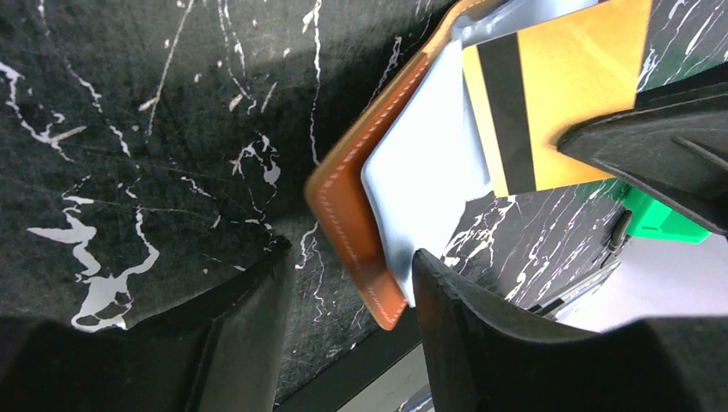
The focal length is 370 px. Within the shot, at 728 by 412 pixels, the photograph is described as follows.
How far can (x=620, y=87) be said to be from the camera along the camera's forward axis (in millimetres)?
130

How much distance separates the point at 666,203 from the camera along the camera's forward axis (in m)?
0.152

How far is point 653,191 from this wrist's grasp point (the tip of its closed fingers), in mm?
127

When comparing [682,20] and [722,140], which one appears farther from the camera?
[682,20]

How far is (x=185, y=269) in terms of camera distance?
0.414 ft

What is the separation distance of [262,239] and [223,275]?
1.9 centimetres

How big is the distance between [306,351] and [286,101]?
0.498 feet

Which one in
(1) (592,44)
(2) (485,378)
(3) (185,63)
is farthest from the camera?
(1) (592,44)

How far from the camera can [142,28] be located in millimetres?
79

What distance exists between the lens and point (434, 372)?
106 mm

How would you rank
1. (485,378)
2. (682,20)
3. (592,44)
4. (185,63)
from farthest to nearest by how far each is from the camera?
(682,20)
(592,44)
(185,63)
(485,378)

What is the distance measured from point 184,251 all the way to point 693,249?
754 mm

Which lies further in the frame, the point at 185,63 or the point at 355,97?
the point at 355,97

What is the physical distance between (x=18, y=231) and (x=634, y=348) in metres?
0.122

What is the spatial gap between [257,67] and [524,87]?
0.094 m

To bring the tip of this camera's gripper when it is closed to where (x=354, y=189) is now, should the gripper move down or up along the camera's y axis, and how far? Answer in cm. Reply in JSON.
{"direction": "up", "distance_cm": 2.3}

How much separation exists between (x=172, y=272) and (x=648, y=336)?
0.126m

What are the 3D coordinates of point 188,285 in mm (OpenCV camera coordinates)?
(-60, 27, 131)

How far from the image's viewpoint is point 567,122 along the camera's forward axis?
0.471 ft

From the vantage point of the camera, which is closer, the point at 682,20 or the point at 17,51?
the point at 17,51

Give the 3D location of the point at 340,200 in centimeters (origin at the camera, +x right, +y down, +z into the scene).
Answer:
(-0.4, -0.2, 9.7)

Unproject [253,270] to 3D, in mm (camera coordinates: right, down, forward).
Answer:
(-32, 19, 114)

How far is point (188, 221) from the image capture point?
0.115 meters

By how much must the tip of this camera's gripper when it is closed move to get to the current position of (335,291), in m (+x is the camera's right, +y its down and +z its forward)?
(-0.009, 0.024, 0.039)

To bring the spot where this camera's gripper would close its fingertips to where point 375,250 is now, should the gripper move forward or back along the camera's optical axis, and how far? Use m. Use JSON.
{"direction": "back", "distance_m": 0.028}

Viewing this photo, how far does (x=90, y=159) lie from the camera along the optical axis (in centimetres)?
8.9

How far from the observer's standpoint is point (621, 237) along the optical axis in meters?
0.502
